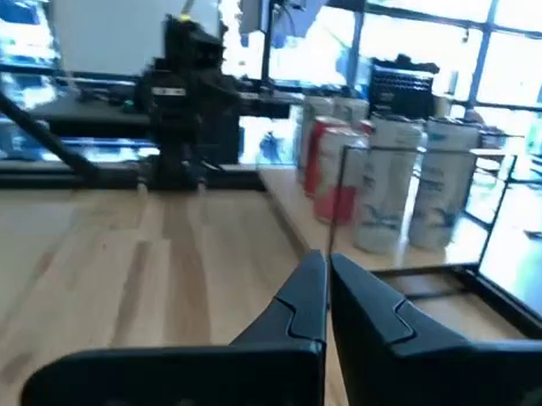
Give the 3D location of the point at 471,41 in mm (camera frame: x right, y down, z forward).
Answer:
(2075, -1674, 3717)

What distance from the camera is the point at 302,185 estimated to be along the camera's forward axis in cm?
67.0

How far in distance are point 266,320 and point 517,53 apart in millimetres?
4871

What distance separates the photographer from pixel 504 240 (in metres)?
2.673

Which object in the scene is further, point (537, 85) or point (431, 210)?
point (537, 85)

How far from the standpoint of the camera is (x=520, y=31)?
3728 mm

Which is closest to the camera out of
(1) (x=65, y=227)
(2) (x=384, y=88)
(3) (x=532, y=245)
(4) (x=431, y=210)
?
(4) (x=431, y=210)

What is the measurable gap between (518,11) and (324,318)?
4825mm

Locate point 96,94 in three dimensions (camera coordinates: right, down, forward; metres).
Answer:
(-0.592, -0.371, 1.331)

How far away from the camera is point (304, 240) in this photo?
0.465m

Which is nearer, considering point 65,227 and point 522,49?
point 65,227

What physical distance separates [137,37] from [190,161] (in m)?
2.600

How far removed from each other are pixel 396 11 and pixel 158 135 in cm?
363.4

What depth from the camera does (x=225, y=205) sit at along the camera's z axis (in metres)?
0.675

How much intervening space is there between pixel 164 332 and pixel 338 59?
3.675m

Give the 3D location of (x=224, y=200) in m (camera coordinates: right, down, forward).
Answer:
(-0.083, -0.005, 0.700)

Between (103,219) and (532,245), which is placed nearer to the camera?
(103,219)

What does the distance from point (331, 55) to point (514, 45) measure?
2.030m

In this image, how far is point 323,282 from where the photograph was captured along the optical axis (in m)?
0.081

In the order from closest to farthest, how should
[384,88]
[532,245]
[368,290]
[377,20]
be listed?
[368,290] → [384,88] → [532,245] → [377,20]

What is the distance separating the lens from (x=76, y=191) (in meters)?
0.693

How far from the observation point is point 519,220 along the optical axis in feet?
9.965

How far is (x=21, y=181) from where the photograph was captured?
2.256 ft
